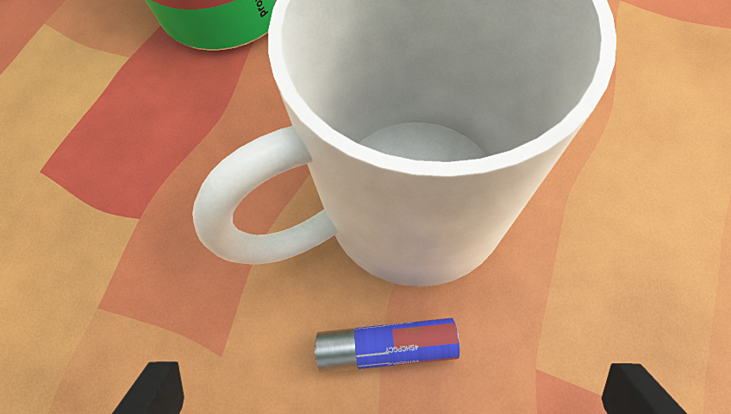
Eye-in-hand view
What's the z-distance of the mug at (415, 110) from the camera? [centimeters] 19.1 cm
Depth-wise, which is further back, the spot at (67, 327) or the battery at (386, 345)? The spot at (67, 327)
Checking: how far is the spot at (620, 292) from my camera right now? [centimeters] 16.9 cm
